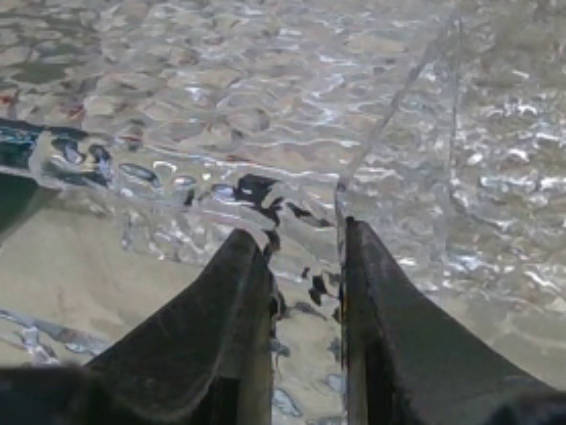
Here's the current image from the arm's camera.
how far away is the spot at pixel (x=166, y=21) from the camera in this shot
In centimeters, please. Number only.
17.8
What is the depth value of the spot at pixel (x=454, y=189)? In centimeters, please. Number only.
22.1
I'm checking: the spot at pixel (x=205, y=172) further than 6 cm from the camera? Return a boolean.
True
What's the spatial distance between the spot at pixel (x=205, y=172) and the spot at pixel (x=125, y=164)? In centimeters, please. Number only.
1.5
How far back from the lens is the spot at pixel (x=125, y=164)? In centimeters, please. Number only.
12.9
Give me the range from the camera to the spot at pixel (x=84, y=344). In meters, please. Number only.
0.164
